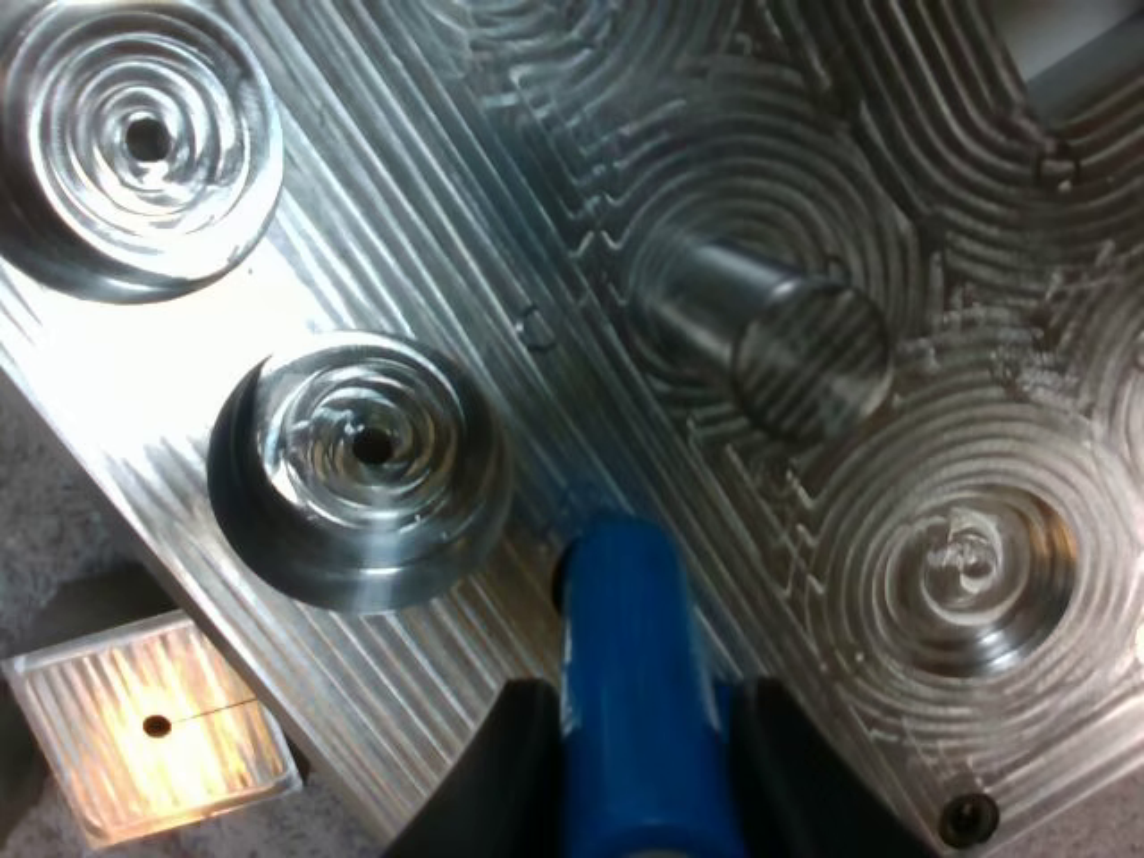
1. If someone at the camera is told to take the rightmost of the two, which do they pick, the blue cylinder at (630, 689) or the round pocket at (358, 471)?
the blue cylinder
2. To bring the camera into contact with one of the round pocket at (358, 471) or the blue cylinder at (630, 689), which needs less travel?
the blue cylinder
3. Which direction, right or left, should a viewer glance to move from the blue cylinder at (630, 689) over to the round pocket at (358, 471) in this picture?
left
